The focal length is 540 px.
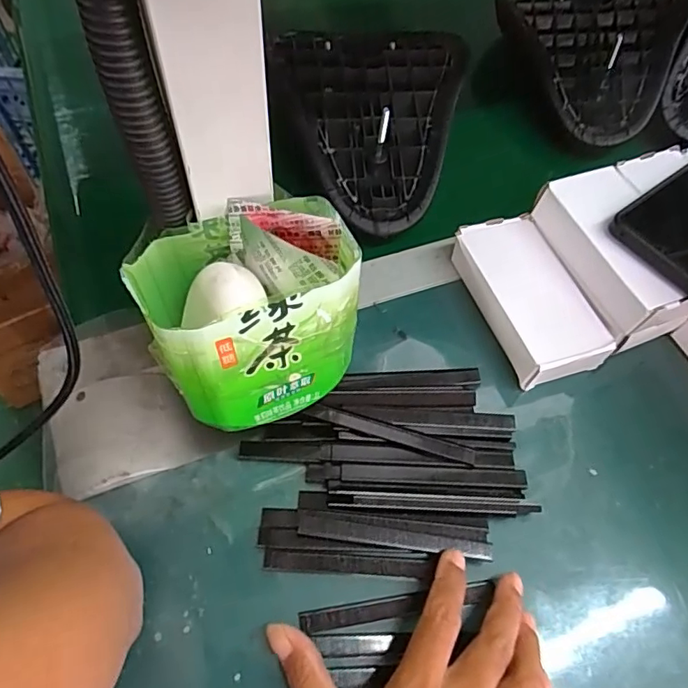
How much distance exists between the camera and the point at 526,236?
0.415 m

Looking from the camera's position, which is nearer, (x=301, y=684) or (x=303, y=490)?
(x=301, y=684)

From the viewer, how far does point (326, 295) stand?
24.6 centimetres

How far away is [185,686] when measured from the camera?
10.73 inches

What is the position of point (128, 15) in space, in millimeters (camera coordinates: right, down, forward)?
(-76, -116, 188)

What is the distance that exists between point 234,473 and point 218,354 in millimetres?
114

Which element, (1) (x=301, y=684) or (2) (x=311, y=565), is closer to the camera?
(1) (x=301, y=684)

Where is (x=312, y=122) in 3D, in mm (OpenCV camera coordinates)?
(-27, -185, 448)

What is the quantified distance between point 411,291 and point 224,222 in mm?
182

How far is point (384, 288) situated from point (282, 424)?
0.452ft

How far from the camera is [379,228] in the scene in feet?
1.403

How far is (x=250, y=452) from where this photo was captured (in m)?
0.334

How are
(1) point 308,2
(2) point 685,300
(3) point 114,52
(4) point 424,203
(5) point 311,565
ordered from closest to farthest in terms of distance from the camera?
(3) point 114,52 → (5) point 311,565 → (2) point 685,300 → (4) point 424,203 → (1) point 308,2

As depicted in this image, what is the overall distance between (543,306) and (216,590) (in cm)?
28.5

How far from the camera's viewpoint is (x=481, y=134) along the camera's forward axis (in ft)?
2.290

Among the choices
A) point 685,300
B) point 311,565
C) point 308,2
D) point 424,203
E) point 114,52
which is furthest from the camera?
point 308,2

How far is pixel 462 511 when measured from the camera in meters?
0.318

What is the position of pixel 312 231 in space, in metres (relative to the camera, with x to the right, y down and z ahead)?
(-0.015, -0.056, 0.266)

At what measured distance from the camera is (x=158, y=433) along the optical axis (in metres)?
0.340

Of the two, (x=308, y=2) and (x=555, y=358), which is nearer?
(x=555, y=358)

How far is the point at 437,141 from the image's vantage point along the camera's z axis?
45.4 cm

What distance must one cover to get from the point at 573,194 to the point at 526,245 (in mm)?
48

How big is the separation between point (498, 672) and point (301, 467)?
0.148m
